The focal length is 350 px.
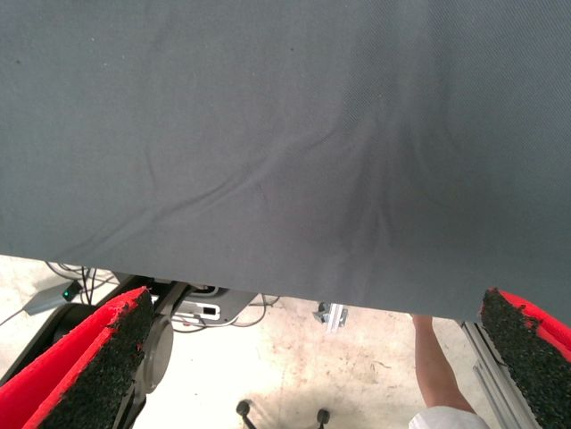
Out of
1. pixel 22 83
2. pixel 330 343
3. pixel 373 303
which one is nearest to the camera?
pixel 22 83

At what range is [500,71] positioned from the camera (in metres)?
0.19

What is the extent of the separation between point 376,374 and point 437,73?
1.75 meters

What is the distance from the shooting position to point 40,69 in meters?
0.20

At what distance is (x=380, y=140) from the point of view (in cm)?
21.2

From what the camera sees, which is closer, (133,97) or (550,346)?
(550,346)

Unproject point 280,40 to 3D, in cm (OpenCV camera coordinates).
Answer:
(-0.4, -9.9, 18.8)

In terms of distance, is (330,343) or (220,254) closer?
(220,254)

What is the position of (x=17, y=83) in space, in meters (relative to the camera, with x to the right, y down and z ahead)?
(-0.166, -0.084, 0.208)

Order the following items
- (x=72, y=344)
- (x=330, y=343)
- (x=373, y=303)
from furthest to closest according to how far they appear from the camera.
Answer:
1. (x=330, y=343)
2. (x=373, y=303)
3. (x=72, y=344)

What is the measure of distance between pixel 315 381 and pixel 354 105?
1775 millimetres

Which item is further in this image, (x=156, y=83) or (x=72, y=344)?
(x=156, y=83)

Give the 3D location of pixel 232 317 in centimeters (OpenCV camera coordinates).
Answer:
(-17.8, 30.6, 109.1)

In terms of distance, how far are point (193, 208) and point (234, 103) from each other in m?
0.08

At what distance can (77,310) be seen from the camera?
1.760ft

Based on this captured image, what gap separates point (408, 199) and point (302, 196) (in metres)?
0.07

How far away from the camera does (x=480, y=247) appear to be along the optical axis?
0.24 m

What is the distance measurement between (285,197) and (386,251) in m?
0.09

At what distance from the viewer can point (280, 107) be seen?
206 millimetres

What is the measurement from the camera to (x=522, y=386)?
0.08 m

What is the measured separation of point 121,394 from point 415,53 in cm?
20.2

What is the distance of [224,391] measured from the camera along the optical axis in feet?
5.99

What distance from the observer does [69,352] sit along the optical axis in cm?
7.0
